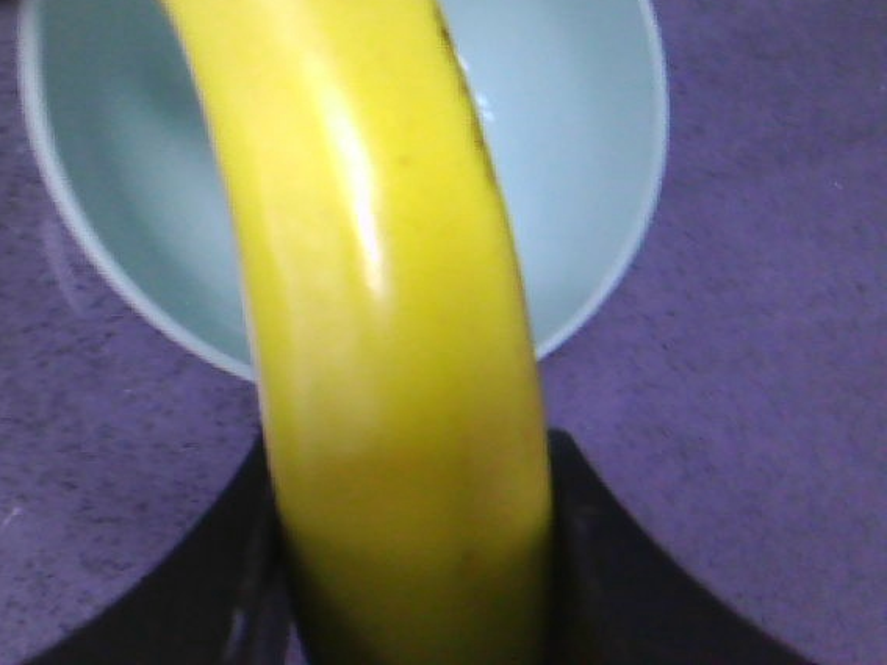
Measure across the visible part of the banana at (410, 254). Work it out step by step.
Real span ~ 3.0 cm
Edge pixels: (247, 307), (507, 223)
Apparent span = sqrt((507 - 247)**2 + (307 - 223)**2) = 273 px
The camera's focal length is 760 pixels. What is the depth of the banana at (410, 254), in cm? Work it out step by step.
Distance = focal length * real span / apparent span = 760 * 3.0 / 273 = 8.4 cm
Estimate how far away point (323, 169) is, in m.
0.076
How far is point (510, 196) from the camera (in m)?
0.296
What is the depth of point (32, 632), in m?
0.255
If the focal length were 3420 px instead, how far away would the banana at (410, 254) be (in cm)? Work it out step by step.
Distance = focal length * real span / apparent span = 3420 * 3.0 / 273 = 37.6 cm
